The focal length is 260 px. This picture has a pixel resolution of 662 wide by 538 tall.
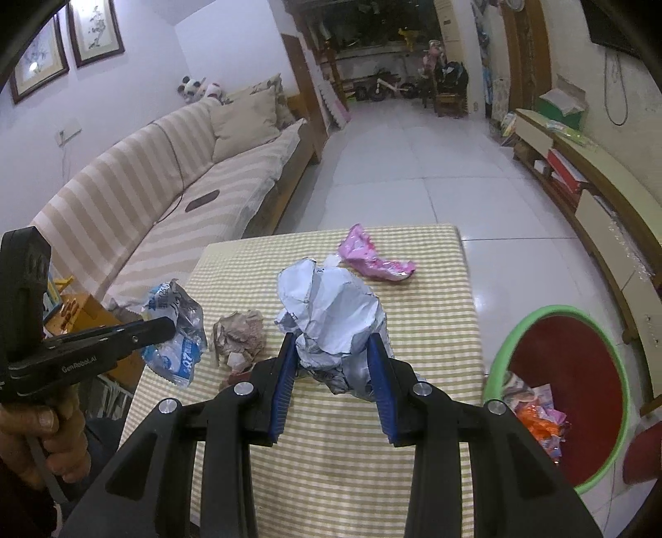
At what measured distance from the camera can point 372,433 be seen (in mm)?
236

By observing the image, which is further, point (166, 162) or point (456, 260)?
point (166, 162)

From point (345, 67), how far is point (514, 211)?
13.014ft

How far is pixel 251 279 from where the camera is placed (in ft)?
1.460

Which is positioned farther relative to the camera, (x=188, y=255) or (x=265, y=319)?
(x=188, y=255)

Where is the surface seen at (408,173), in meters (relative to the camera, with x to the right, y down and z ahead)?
(0.489, -0.666, 1.459)

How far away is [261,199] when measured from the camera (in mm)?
914

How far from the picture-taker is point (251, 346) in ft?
1.026

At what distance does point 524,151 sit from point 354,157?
4.203 feet

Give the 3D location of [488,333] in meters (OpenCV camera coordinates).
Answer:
(0.511, 0.177, 0.701)

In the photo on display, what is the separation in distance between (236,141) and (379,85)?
127.73 inches

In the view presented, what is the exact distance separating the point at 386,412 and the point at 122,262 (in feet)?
3.784

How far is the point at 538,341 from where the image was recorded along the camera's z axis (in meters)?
0.254

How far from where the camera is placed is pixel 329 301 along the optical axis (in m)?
0.103

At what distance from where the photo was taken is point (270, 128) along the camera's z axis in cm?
132.4

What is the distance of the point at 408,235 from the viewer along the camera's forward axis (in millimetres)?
427

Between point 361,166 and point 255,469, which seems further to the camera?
point 361,166
